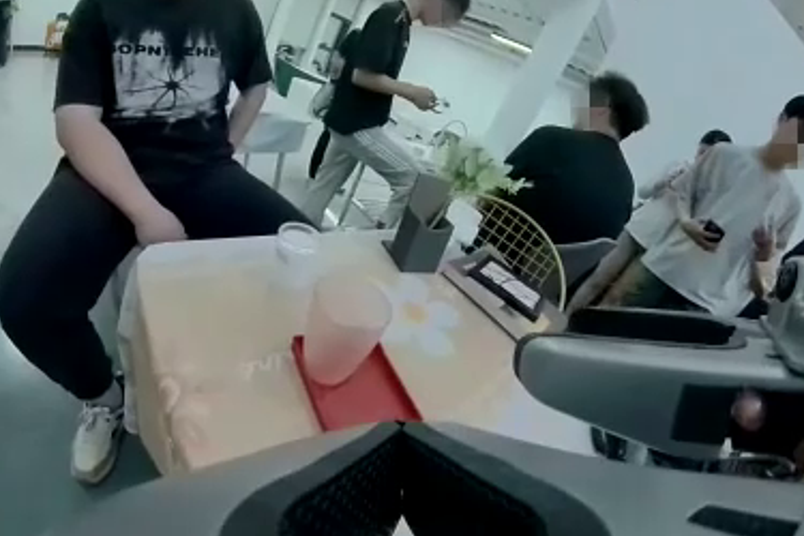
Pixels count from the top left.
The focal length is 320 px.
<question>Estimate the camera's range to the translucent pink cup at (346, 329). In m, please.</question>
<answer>0.267m.</answer>
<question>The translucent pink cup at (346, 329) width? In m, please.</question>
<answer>0.067m.</answer>
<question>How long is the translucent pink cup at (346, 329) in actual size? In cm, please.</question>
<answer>12.0cm.</answer>
